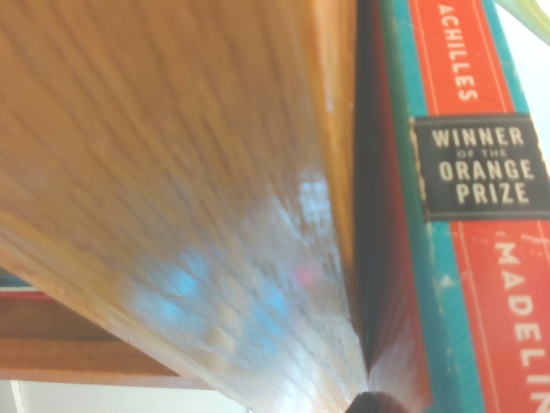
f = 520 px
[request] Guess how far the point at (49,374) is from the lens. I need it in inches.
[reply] 12.3in
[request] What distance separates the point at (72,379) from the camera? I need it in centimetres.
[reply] 31.3cm
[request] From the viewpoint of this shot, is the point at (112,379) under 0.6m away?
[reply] yep
